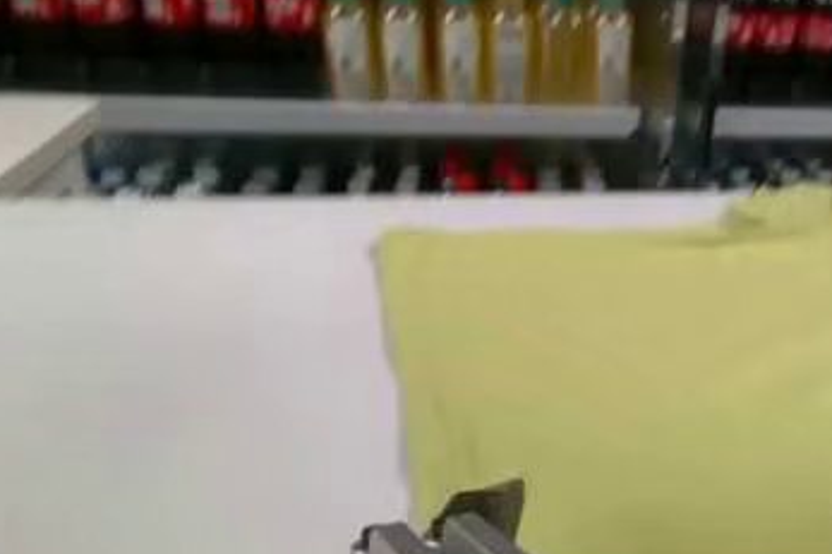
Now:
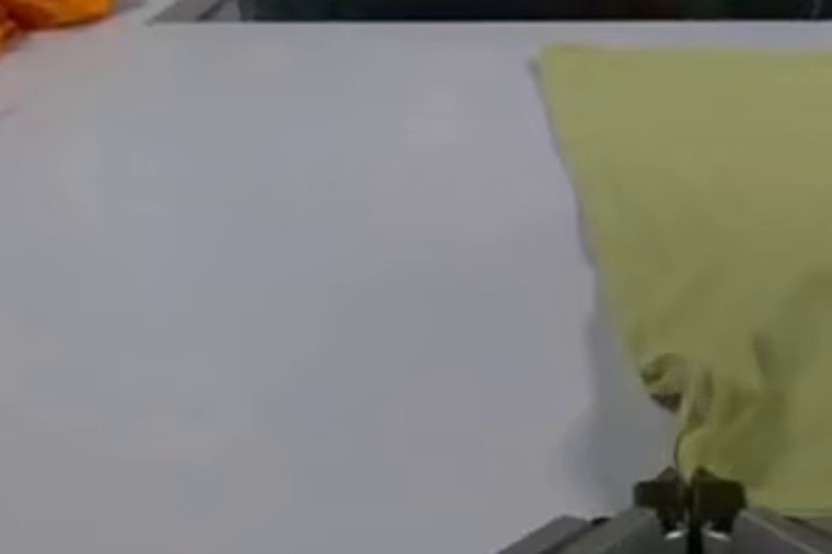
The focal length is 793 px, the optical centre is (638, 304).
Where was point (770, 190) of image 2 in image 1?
[582, 386]
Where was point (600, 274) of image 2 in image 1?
[413, 489]
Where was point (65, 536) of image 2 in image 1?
out of view
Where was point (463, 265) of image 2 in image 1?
[282, 483]
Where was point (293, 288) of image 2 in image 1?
[104, 521]
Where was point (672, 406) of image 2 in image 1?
out of view
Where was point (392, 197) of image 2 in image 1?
[216, 407]
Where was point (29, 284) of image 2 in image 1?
out of view
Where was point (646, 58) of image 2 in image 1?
[482, 240]
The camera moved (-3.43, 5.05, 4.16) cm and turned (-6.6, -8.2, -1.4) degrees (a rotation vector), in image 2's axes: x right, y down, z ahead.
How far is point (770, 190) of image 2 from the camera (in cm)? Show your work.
Same point in image 1: (582, 386)
Lens distortion: small
With the camera's turn undone = (582, 386) rotated by (6.6, 8.2, 1.4) degrees = (695, 294)
Parallax in y = 294 - 190 = 104 px
Pixels from centre = 294 - 304 = -10 px
Depth = (focal length * move down - pixels from centre * move ahead) / parallax = (793 * 5.05 - (-10) * 4.16) / 104 = (4004.65 - (-41.6)) / 104 = 4046.25 / 104 = 38.9 cm
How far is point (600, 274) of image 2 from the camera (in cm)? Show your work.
Same point in image 1: (413, 489)
Lens distortion: small
With the camera's turn undone = (413, 489) rotated by (6.6, 8.2, 1.4) degrees = (532, 387)
Parallax in y = 387 - 274 = 113 px
Pixels from centre = 387 - 304 = 83 px
Depth = (focal length * move down - pixels from centre * move ahead) / parallax = (793 * 5.05 - 83 * 4.16) / 113 = (4004.65 - 345.28) / 113 = 3659.37 / 113 = 32.4 cm
